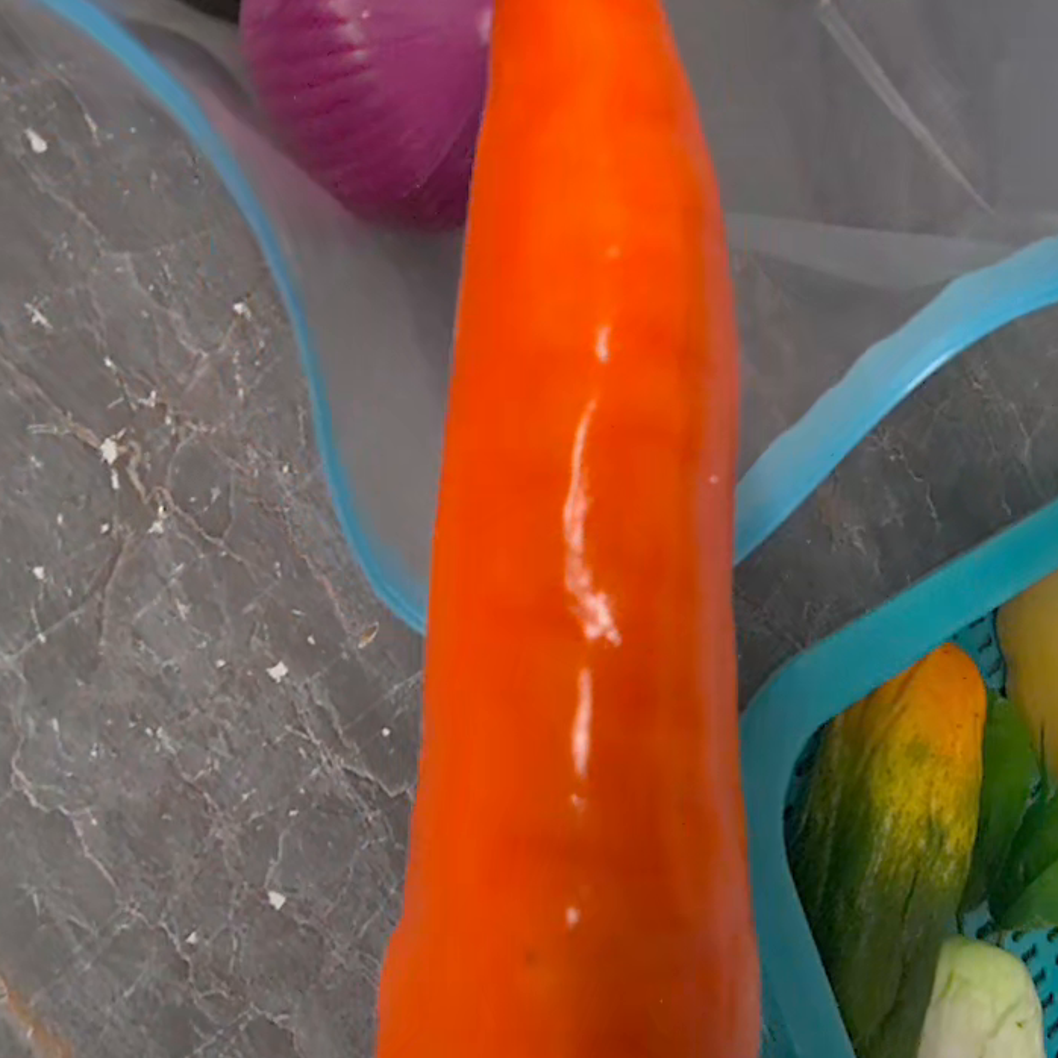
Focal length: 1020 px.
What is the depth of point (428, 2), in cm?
19.9
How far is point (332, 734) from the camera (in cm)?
26.5
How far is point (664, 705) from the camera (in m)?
0.084
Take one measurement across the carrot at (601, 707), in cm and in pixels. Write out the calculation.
Physical span ≈ 2.7 cm
Edge pixels: (425, 700), (735, 714)
Span in pixels = √((735 - 425)² + (714 - 700)²) = 310 px
